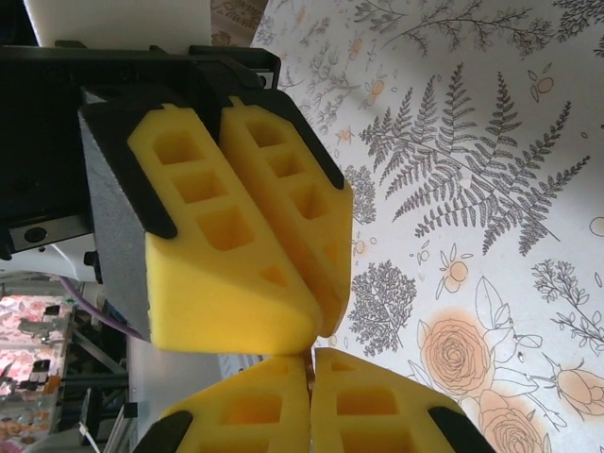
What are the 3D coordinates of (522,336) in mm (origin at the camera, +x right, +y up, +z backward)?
(98, -50, -165)

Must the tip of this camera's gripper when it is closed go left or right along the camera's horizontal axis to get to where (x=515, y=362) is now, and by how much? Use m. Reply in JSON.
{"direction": "right", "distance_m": 0.095}

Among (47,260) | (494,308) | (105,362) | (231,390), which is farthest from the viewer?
(105,362)

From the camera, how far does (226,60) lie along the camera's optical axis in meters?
0.114

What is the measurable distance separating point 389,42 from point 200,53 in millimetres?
199

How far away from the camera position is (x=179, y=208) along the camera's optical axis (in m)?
0.076

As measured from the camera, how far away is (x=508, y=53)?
0.194m

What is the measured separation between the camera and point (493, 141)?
0.193 meters

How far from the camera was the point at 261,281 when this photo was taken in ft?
0.247

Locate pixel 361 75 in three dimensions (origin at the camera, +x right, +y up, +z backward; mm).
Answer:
(46, 122, -297)

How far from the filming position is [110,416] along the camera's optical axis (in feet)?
8.250

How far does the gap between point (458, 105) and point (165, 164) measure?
0.186 m

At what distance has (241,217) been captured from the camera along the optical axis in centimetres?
8.2

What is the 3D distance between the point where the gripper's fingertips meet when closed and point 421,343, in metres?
0.136

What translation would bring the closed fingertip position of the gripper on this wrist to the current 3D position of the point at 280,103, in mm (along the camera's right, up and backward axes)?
(-8, 72, -17)

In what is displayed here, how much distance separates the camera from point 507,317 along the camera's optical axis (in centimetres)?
17.2

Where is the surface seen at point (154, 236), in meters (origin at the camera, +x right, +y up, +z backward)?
(-0.029, -0.002, -0.070)

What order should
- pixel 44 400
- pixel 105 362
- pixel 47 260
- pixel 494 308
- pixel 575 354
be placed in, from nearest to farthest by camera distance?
pixel 575 354 < pixel 494 308 < pixel 47 260 < pixel 44 400 < pixel 105 362

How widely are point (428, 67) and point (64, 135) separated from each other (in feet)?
0.714

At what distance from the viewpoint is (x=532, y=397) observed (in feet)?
0.516

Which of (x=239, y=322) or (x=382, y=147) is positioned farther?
(x=382, y=147)

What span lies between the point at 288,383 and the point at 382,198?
0.649 feet

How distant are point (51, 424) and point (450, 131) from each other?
11.252ft

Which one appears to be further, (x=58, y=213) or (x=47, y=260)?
(x=47, y=260)

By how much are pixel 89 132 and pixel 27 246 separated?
0.063 meters

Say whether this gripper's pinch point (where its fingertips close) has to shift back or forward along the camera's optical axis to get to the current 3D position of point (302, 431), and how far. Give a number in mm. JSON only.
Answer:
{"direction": "back", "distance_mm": 36}
